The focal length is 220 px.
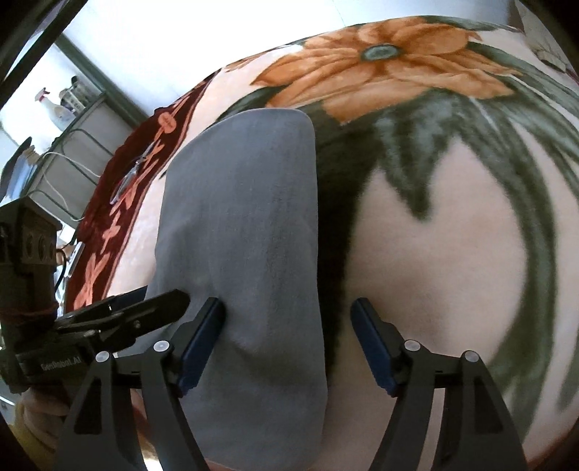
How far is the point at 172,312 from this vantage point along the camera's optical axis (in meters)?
0.120

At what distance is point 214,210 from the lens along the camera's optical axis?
12.9cm

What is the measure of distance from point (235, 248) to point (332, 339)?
0.226 feet

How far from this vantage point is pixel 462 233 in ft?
0.302

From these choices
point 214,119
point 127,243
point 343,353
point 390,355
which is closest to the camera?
point 390,355

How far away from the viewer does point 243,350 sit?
96 mm

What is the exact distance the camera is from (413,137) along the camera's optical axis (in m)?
0.131

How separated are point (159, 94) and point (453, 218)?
1010 mm

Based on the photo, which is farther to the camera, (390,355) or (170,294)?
(170,294)

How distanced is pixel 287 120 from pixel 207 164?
0.065m

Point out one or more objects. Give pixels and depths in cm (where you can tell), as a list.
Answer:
- spray bottle [54,108]
- pants [246,236]: 11.4 cm

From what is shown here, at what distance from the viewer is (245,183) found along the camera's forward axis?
12.4cm

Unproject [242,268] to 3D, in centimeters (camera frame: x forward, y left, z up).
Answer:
(10.9, 2.4, -1.3)

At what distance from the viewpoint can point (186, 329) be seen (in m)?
0.084

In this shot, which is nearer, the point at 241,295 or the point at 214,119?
the point at 241,295

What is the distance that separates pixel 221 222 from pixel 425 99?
205mm

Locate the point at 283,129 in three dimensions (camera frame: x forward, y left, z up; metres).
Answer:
(0.128, 0.004, 0.072)

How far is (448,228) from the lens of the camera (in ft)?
0.318
